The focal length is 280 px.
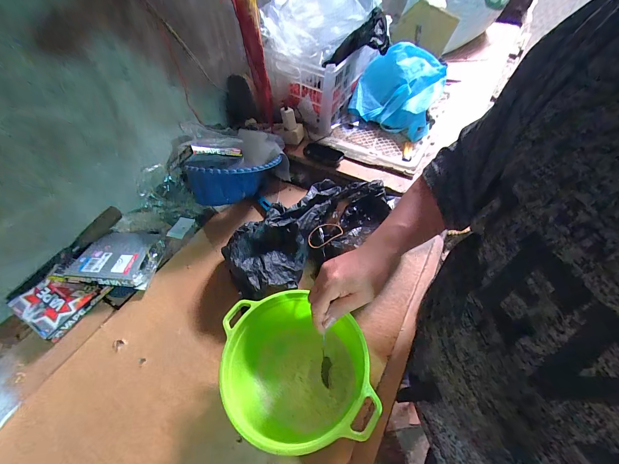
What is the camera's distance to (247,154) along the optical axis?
0.733m

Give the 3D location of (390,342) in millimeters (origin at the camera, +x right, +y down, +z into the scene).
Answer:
(142, 194, 485)

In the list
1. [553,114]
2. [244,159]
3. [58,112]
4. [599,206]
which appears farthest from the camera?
[244,159]

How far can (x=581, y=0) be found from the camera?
835 millimetres

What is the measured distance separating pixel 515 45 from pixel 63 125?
60.61 inches

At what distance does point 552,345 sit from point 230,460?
439 mm

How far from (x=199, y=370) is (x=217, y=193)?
0.382m

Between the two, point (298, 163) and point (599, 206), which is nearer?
point (599, 206)

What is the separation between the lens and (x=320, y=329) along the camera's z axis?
0.375m

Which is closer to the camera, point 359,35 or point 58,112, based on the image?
point 58,112

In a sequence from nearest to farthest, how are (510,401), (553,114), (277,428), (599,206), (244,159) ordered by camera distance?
(599,206) < (553,114) < (510,401) < (277,428) < (244,159)

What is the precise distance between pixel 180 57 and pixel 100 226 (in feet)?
1.447

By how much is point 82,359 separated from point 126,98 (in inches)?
21.02

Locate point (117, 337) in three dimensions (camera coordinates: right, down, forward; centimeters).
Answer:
(-36.7, 20.2, 52.6)

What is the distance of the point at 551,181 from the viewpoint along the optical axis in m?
0.206

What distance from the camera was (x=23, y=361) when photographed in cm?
51.4

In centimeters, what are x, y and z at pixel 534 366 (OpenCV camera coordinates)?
(18.8, 11.2, 23.0)

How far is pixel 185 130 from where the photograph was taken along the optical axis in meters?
0.703

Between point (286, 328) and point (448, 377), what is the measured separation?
273 mm

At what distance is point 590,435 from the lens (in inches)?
7.89

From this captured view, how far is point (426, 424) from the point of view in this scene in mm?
486

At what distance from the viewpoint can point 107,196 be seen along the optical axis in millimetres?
637

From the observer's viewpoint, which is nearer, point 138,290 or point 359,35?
point 138,290
